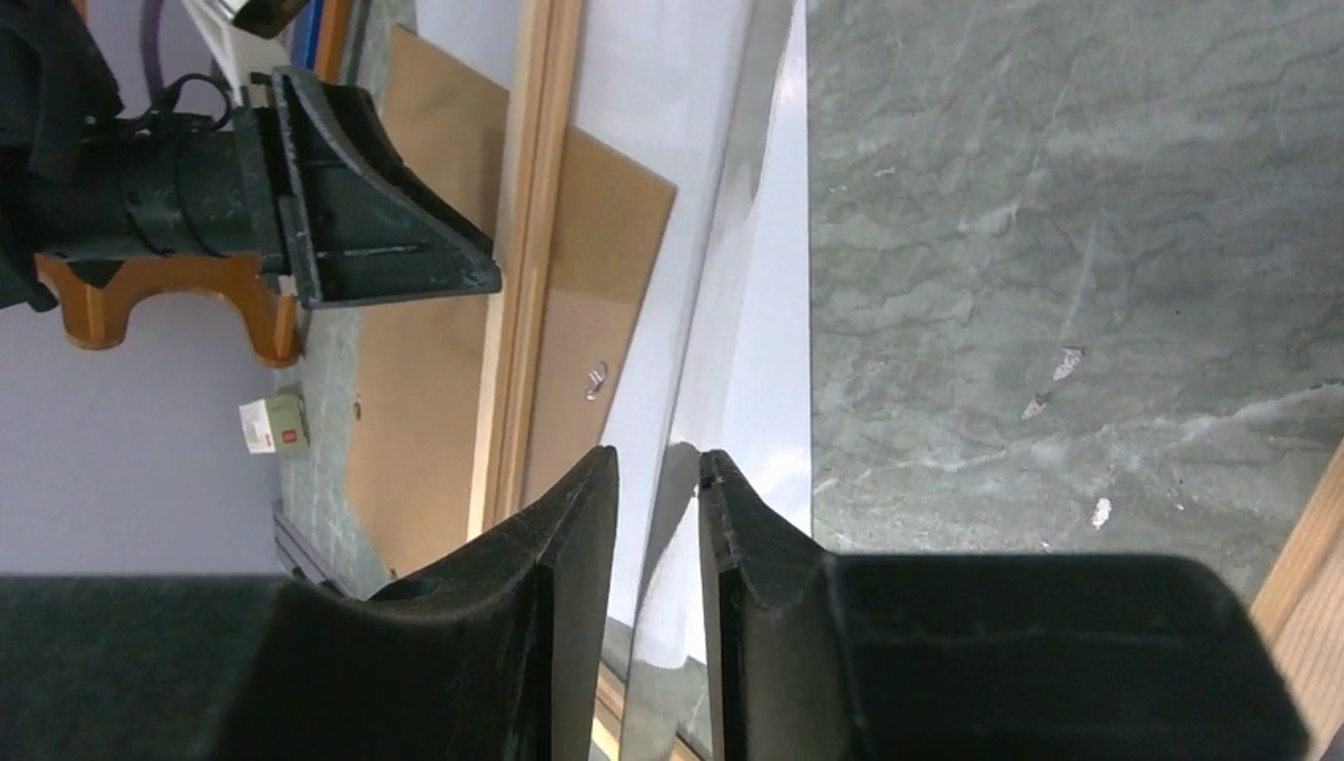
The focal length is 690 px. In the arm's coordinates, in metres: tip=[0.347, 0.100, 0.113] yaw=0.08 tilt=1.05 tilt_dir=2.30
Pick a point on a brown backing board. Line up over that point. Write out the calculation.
Brown backing board: at (446, 107)
Spot straight below the gripper: (904, 411)
Error right in the image ≈ -0.303 m
Error up in the image ≈ 0.154 m
Image right, in the arm's axes = (cos(yaw), sin(yaw)) = (cos(0.08), sin(0.08)) = (0.997, 0.080)
Image up, in the arm's axes = (-sin(yaw), cos(yaw)) = (-0.080, 0.997)
Move = error right × image right + error up × image up = -0.303 × (0.997, 0.080) + 0.154 × (-0.080, 0.997) = (-0.314, 0.129) m
New position = tip + move = (0.347, 0.100) + (-0.314, 0.129) = (0.033, 0.229) m
Length of the move = √((-0.314)² + 0.129²) = 0.339 m
Already lined up (within 0.02 m)? 0.339 ≥ 0.02, so no
